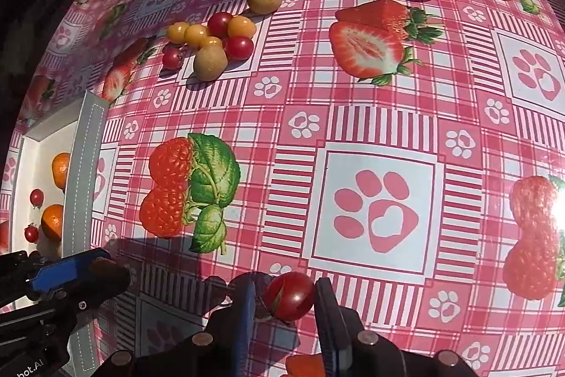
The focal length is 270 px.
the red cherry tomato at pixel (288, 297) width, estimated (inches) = 0.9
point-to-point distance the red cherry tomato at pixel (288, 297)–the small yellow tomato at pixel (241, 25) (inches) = 7.4
